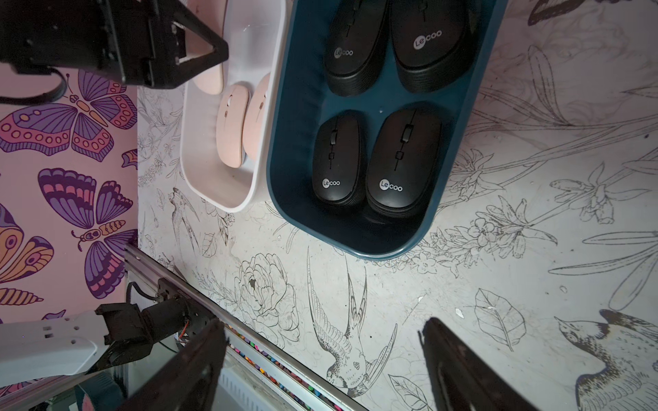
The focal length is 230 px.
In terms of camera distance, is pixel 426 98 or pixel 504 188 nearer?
pixel 504 188

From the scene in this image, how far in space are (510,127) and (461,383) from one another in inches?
7.50

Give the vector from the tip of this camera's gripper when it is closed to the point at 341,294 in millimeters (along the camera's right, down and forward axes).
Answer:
(21, 54, 185)

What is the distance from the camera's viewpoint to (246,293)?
375mm

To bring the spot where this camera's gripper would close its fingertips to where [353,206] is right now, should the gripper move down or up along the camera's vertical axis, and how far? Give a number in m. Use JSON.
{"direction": "up", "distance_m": 0.047}

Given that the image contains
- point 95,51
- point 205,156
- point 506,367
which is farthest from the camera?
point 205,156

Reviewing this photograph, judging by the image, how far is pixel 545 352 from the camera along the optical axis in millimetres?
181

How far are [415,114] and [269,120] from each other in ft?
0.472

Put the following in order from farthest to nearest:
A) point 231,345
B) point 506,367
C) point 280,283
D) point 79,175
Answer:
point 79,175 > point 231,345 > point 280,283 > point 506,367

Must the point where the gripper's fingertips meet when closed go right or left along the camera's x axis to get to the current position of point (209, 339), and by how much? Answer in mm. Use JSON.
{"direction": "left", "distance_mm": 42}

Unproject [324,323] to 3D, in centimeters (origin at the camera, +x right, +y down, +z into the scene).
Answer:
(0.2, 14.5, 29.6)

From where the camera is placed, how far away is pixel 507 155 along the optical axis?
0.187 meters

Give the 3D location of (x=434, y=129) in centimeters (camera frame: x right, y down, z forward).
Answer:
(9.5, -5.7, 19.7)

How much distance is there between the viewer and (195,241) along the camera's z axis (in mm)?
452

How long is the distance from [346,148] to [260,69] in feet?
0.628

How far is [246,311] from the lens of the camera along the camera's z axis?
378 mm

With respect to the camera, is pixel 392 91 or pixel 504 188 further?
pixel 392 91

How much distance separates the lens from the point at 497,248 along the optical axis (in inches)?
7.63

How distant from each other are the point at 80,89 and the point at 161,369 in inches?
28.96

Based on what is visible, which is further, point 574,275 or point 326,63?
point 326,63

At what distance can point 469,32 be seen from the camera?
7.10 inches

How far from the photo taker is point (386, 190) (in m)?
0.208

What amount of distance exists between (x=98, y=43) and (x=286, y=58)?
0.466 ft

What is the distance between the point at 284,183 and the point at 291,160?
2.6 cm

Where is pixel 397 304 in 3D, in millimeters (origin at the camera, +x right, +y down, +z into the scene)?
(78, 100, 244)

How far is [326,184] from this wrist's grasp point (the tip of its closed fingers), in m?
0.162

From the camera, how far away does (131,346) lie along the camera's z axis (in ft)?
1.187
